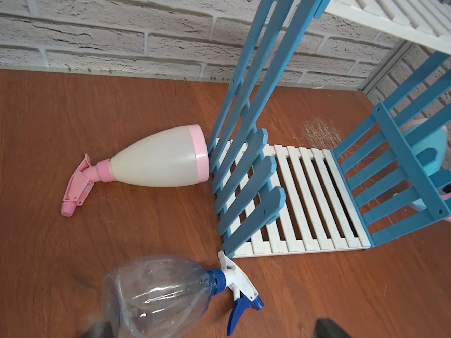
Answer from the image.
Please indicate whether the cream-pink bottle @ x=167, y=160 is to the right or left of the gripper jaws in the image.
Left
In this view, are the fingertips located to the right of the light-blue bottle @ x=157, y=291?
Yes
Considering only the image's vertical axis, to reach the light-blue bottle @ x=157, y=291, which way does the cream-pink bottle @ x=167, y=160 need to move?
Down
